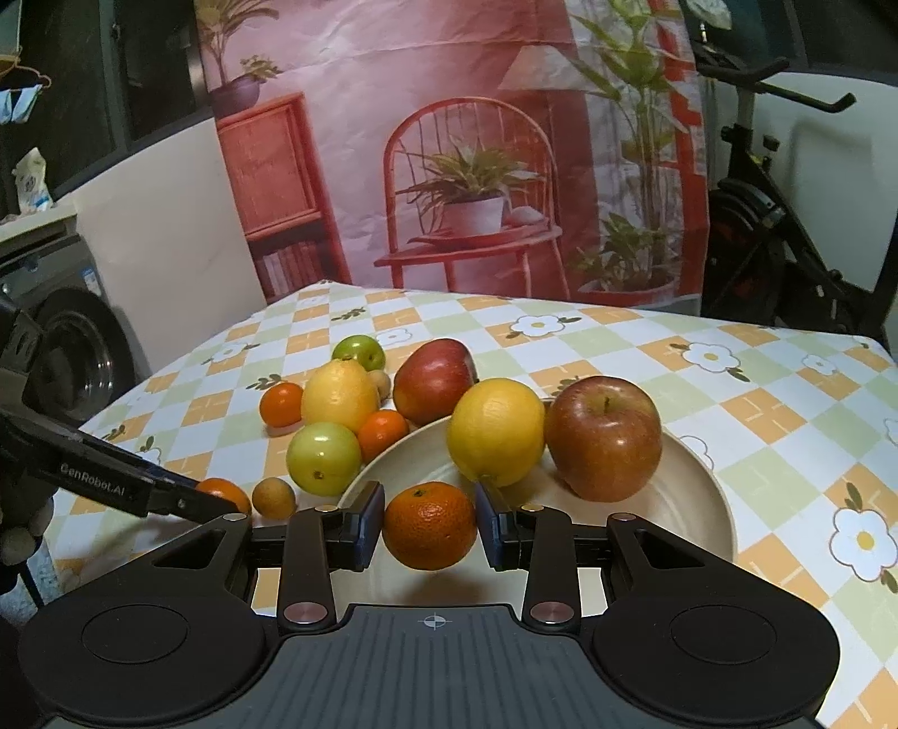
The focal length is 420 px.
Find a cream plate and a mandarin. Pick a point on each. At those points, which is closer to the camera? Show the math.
Cream plate: at (691, 494), depth: about 17.6 cm
Mandarin: at (430, 525), depth: about 13.1 cm
Depths: 13.1 < 17.6
Closer to the camera: mandarin
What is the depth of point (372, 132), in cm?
77.1
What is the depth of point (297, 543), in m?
0.082
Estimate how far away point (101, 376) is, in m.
1.026
